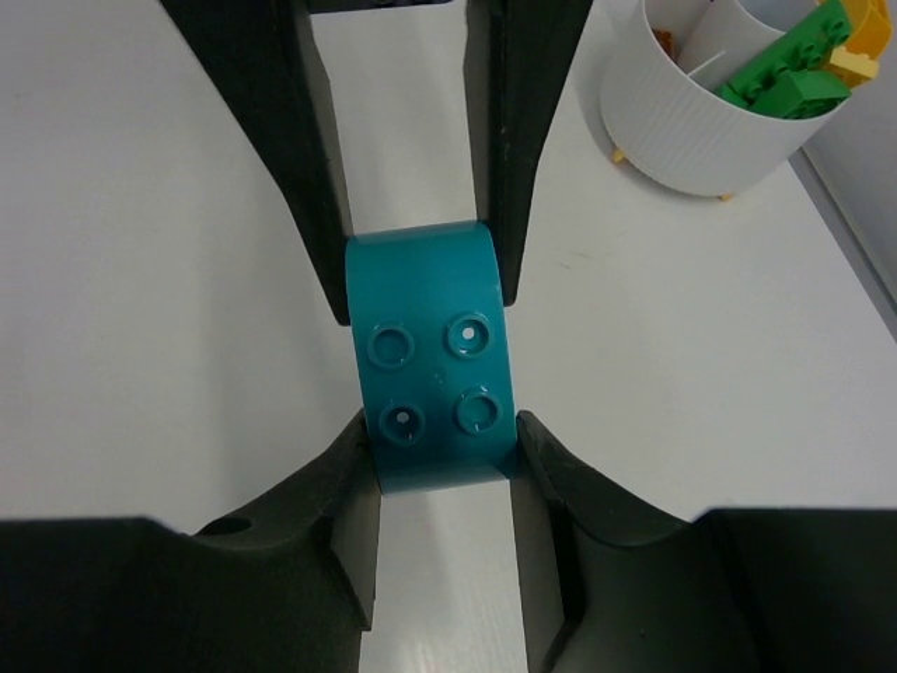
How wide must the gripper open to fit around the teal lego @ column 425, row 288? 31 mm
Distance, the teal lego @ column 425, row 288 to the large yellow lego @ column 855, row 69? 356 mm
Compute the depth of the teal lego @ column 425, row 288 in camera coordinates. 112 mm
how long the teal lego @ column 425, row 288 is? 55 mm
